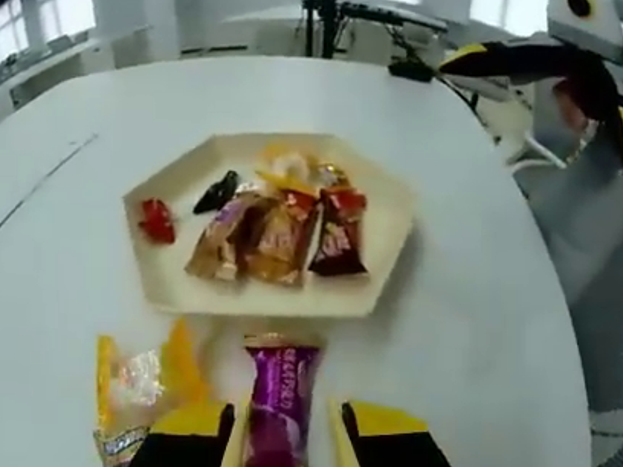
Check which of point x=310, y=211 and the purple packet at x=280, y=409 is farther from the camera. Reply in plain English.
Depth comparison of point x=310, y=211 and the purple packet at x=280, y=409: the farther is point x=310, y=211.
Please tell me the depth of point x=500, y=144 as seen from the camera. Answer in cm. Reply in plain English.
Looking through the camera, point x=500, y=144 is about 215.6 cm away.
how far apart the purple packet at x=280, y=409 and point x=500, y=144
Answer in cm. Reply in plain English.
The real-world distance between the purple packet at x=280, y=409 and point x=500, y=144 is approximately 264.2 cm.
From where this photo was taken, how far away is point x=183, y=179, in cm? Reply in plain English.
The estimated depth of point x=183, y=179 from the camera is 26.4 cm.
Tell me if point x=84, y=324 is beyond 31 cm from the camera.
no
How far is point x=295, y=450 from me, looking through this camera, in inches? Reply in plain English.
From the lens, point x=295, y=450 is about 4.8 in away.
